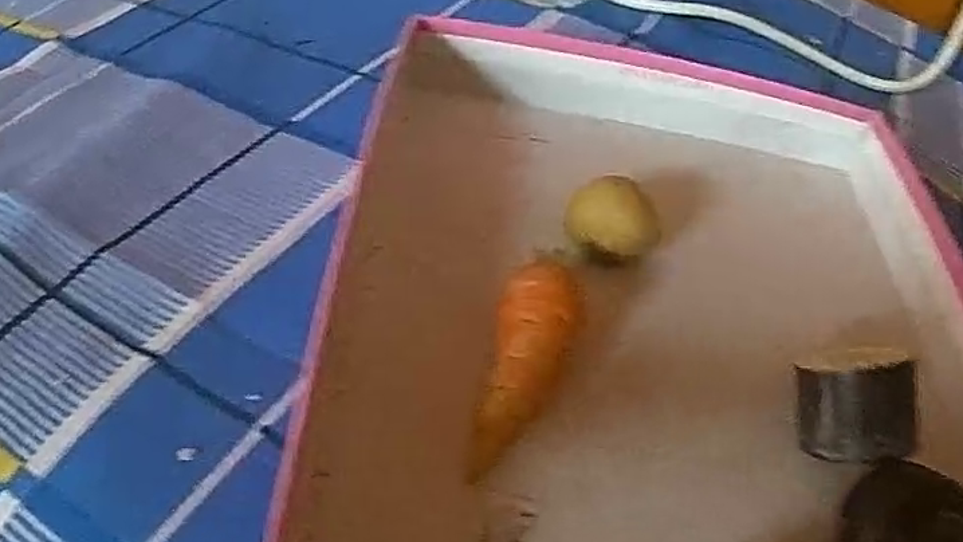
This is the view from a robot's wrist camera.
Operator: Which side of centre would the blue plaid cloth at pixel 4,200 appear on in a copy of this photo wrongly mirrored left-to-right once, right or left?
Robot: Right.
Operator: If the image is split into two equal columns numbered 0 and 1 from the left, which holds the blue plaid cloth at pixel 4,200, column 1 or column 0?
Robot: Column 0.
